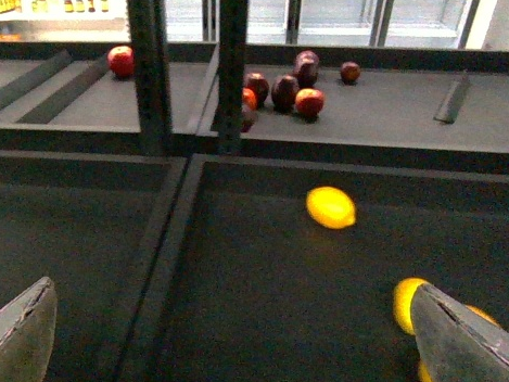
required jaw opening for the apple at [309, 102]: 72 mm.
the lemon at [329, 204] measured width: 80 mm.
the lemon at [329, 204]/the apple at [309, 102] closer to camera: The lemon.
